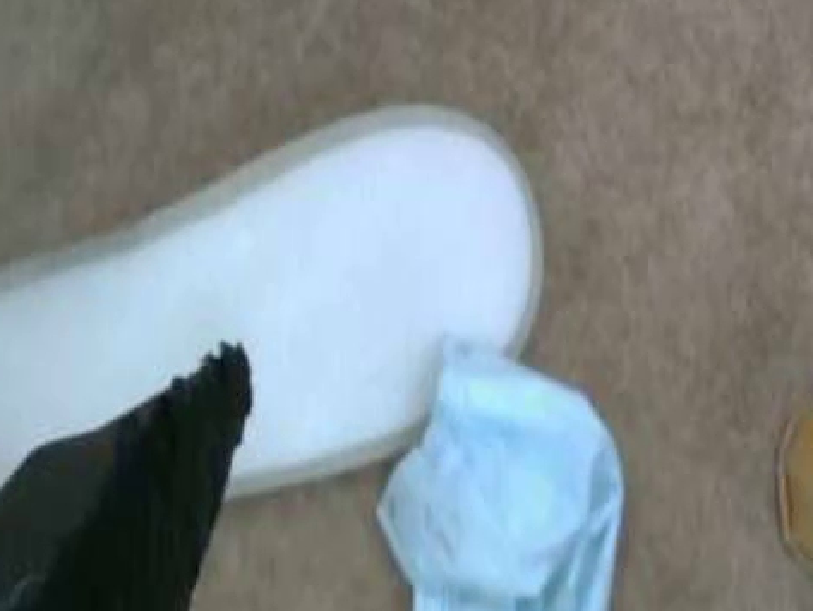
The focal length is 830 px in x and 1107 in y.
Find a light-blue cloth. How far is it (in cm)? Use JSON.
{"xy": [513, 520], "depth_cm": 33.9}
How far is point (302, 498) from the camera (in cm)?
36.4
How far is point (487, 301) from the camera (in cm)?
37.3
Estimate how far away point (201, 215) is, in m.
0.353
